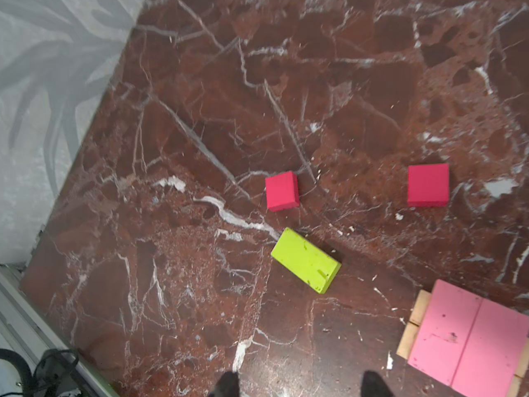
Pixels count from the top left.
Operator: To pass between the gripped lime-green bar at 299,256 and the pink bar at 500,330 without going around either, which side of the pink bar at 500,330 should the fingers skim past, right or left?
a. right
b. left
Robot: b
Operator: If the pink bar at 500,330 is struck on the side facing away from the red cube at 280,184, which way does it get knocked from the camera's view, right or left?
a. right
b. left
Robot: b
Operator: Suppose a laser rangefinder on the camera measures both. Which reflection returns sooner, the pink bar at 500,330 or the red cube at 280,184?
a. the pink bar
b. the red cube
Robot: a
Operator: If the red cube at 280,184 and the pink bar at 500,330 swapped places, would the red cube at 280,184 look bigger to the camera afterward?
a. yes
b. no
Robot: a
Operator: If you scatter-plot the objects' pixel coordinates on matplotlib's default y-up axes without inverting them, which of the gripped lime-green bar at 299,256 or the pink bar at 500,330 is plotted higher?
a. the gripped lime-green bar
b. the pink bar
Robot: b
